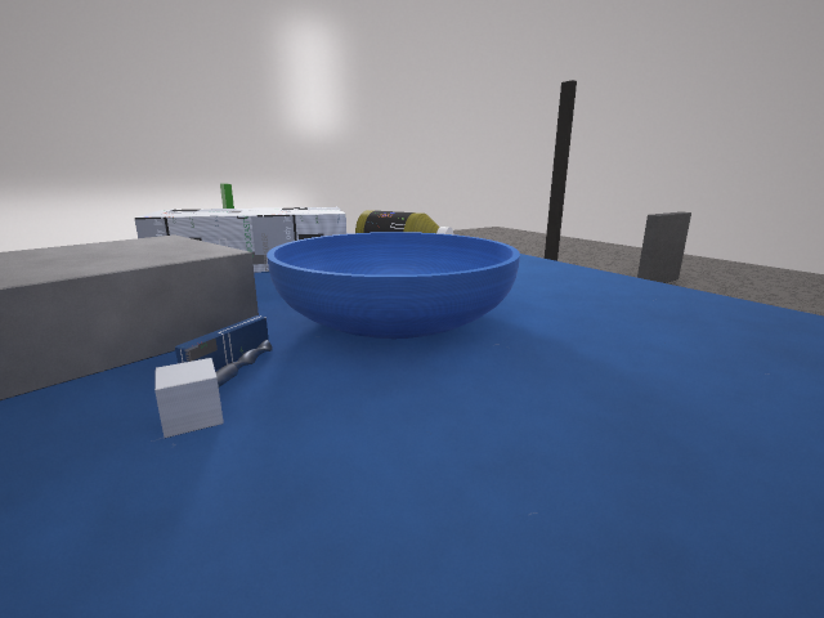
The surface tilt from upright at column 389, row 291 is 5 deg.
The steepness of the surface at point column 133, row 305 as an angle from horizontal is 90 deg.
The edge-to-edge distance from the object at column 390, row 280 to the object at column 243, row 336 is 2 centimeters.
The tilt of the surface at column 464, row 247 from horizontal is 84 deg.
